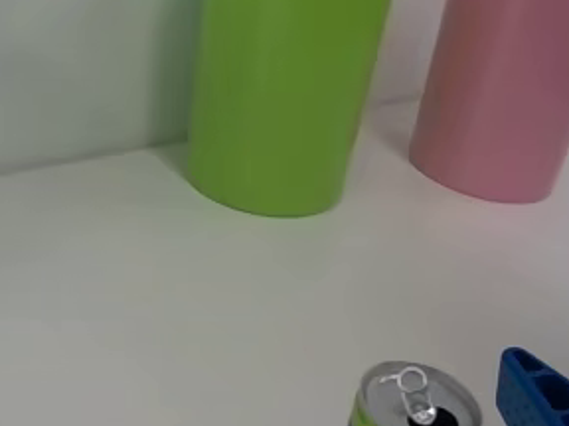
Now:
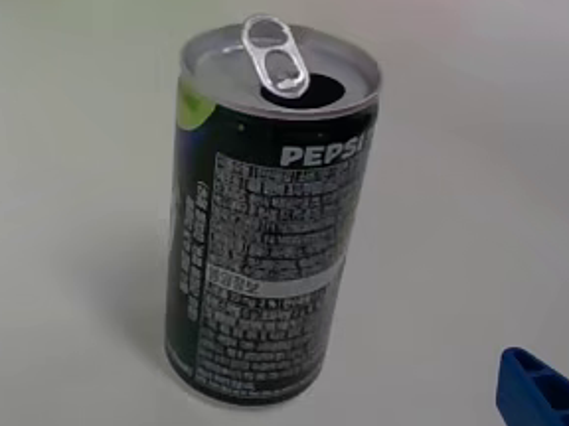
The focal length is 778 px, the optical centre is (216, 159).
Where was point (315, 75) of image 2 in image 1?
[439, 409]
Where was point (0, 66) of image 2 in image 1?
[177, 290]
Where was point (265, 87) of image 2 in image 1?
[410, 416]
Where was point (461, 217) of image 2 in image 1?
out of view
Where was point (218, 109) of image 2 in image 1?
out of view
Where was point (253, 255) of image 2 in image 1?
out of view
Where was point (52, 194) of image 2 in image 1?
[227, 417]
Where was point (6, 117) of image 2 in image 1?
[187, 342]
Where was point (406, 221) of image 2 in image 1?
out of view
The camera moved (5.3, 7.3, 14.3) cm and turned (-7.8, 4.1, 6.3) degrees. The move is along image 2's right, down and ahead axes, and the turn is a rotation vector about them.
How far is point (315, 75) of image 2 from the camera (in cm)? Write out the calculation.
Same point in image 1: (439, 409)
Lens distortion: small
Corrected for the turn = (439, 409) rotated by (7.8, -4.1, -6.3) degrees = (393, 272)
Parallax in y = 272 − 75 = 197 px
Pixels from centre = 272 − 159 = 113 px
Depth = (focal length × move down − pixels from centre × move ahead) / parallax = (778 × 7.3 − 113 × 14.3) / 197 = (5679.4 − 1615.9) / 197 = 4063.5 / 197 = 20.6 cm
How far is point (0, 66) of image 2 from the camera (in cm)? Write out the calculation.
Same point in image 1: (177, 290)
Lens distortion: small
Corrected for the turn = (177, 290) rotated by (7.8, -4.1, -6.3) degrees = (131, 190)
Parallax in x = 131 − 0 = 131 px
Pixels from centre = 131 − 216 = -85 px
Depth = (focal length × move right − pixels from centre × move ahead) / parallax = (778 × 5.3 − (-85) × 14.3) / 131 = (4123.4 − (-1215.5)) / 131 = 5338.9 / 131 = 40.8 cm
